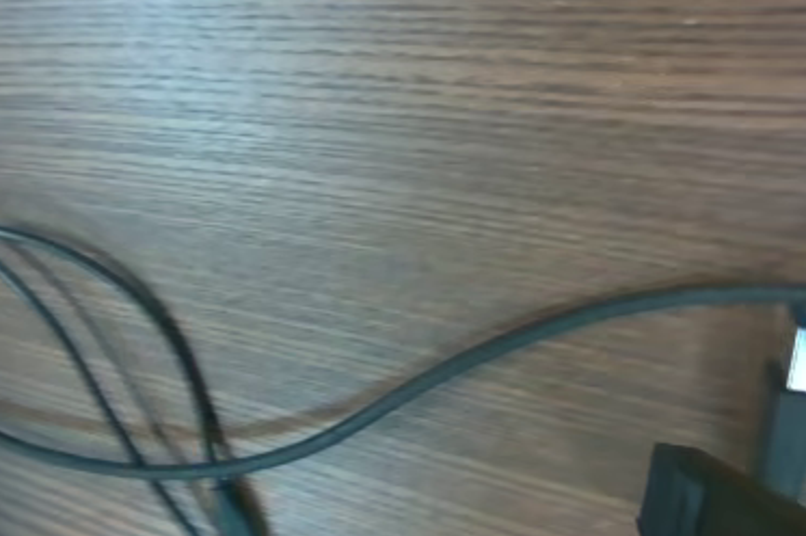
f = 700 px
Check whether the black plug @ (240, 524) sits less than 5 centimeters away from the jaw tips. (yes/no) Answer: No
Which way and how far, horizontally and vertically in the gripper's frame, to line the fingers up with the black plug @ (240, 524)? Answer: Left: 2.4 centimeters, then down: 9.0 centimeters
